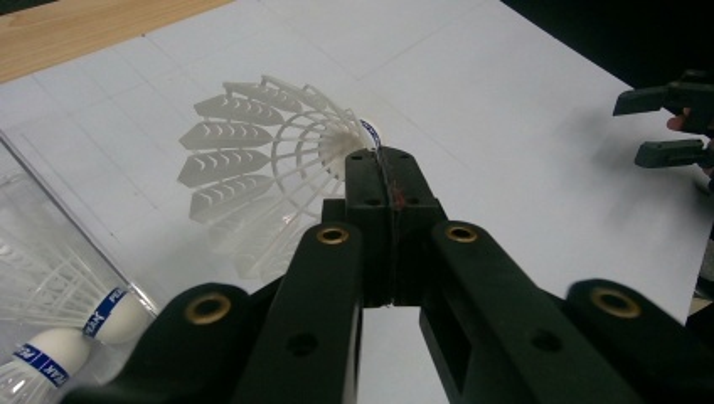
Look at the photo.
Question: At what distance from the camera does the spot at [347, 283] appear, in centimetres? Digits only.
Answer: 6.6

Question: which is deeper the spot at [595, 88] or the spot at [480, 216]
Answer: spot at [595, 88]

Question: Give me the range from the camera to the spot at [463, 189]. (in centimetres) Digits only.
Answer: 31.2

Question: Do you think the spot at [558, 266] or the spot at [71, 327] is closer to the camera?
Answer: spot at [71, 327]

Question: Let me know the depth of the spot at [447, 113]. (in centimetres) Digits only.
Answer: 35.5

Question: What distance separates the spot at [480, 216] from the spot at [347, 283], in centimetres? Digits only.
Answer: 25.8

